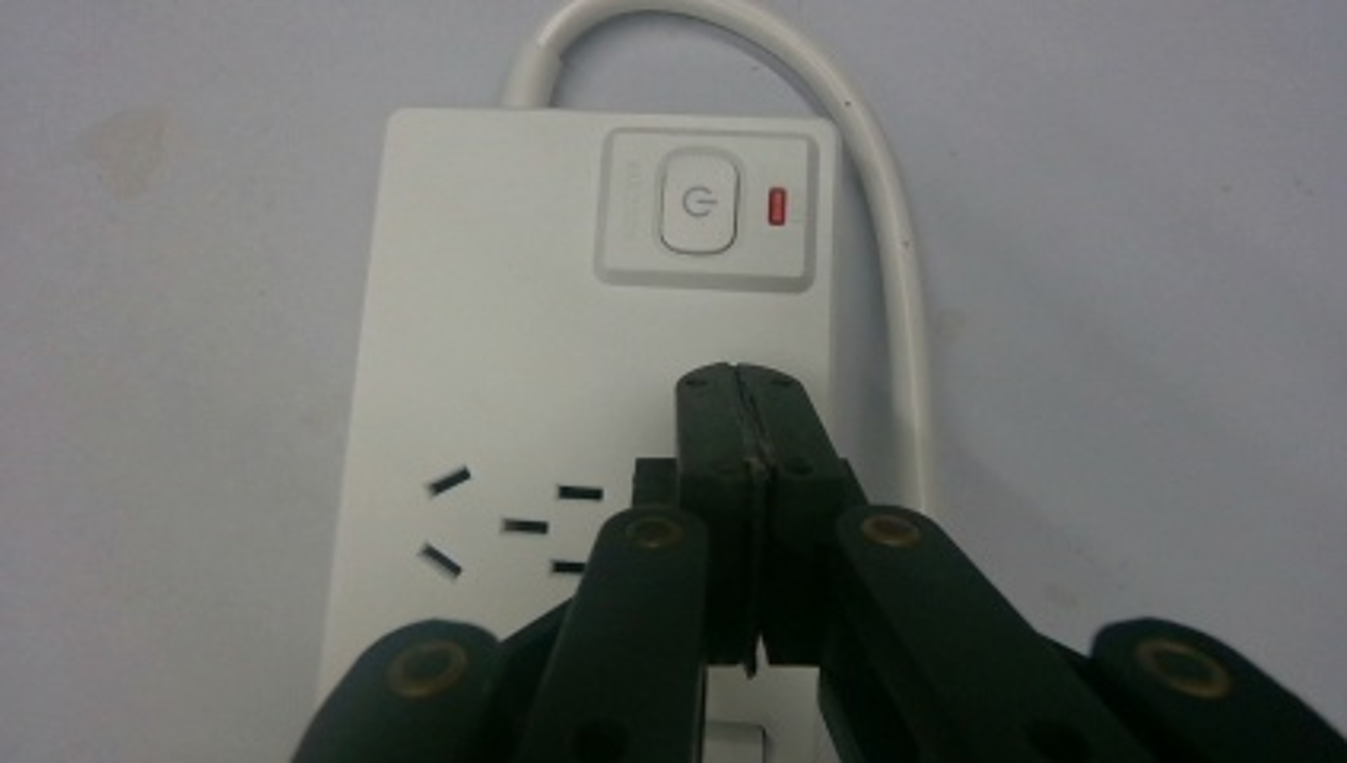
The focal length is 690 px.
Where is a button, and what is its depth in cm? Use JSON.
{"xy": [700, 173], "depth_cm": 12.2}
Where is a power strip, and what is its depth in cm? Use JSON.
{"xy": [602, 259], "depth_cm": 12.2}
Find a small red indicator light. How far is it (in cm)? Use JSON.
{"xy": [779, 192], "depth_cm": 12.1}
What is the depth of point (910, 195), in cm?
14.6
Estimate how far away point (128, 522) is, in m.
0.15
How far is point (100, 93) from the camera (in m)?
0.16
